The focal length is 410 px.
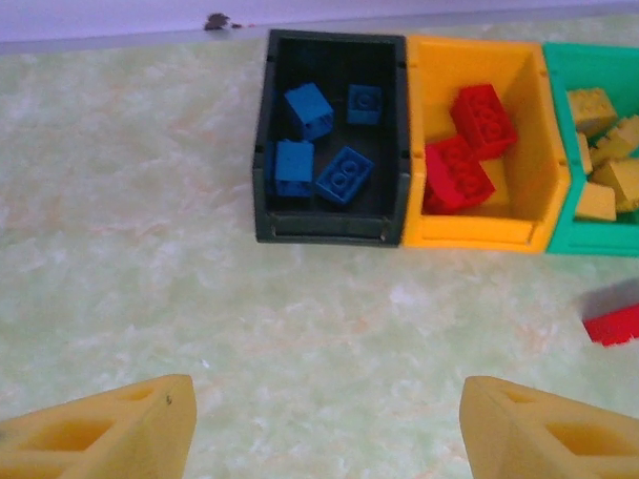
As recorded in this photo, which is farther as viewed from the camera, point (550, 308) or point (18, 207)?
point (18, 207)

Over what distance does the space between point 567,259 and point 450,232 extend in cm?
12.6

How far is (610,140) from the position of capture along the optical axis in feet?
1.22

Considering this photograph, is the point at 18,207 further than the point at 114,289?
Yes

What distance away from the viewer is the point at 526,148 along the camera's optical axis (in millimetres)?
361

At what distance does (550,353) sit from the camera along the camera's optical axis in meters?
0.34

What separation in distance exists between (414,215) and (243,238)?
15.2 cm

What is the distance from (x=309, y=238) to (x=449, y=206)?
12.4 cm

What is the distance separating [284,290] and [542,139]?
24.8 cm

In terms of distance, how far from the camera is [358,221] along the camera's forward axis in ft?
1.10

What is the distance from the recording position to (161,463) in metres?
0.08

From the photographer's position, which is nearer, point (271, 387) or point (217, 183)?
point (271, 387)

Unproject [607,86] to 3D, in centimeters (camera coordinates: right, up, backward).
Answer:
(27.4, 14.5, -38.6)

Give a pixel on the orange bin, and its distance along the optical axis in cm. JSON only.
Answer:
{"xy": [480, 234], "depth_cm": 33.7}

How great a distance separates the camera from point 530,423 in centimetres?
6.7

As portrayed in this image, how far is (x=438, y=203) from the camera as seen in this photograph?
0.36m

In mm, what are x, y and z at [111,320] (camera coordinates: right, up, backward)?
(-174, -68, -345)

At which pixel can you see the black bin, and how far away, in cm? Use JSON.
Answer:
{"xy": [262, 147], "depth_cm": 31.8}

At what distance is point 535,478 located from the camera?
6.2 cm
